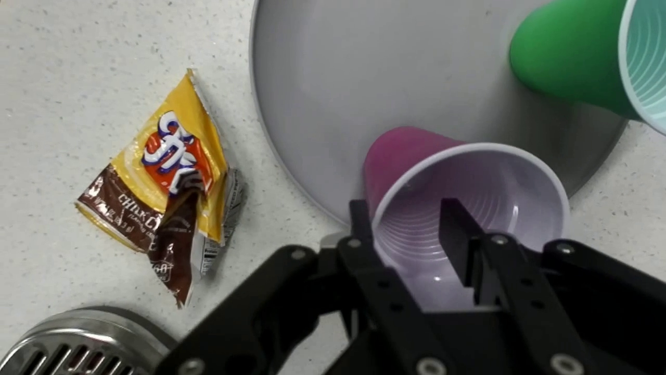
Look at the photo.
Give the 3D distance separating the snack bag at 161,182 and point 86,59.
roughly 9.9 centimetres
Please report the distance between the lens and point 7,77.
roughly 26.1 centimetres
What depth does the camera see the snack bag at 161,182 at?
roughly 25.7 centimetres
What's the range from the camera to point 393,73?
roughly 26.5 centimetres
